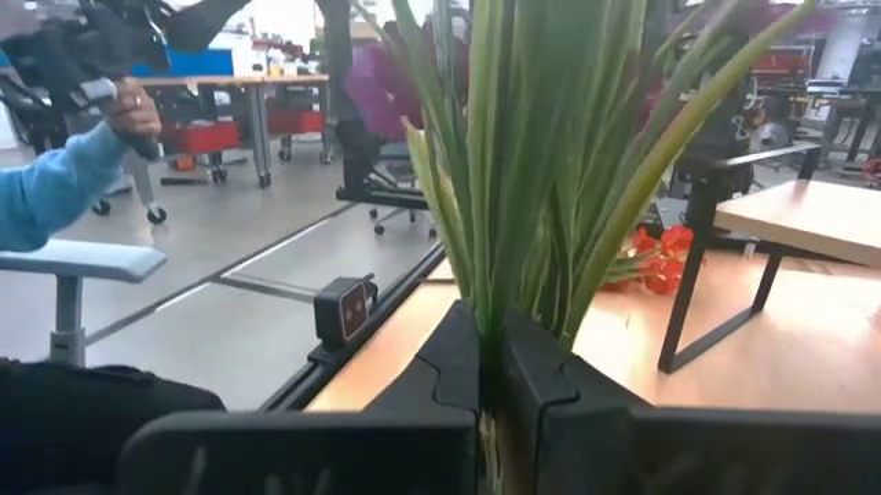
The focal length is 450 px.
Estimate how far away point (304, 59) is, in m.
4.266
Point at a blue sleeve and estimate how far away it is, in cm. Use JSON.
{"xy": [50, 190], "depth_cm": 61.6}
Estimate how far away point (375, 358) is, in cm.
39.7
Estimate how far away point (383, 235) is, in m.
2.912
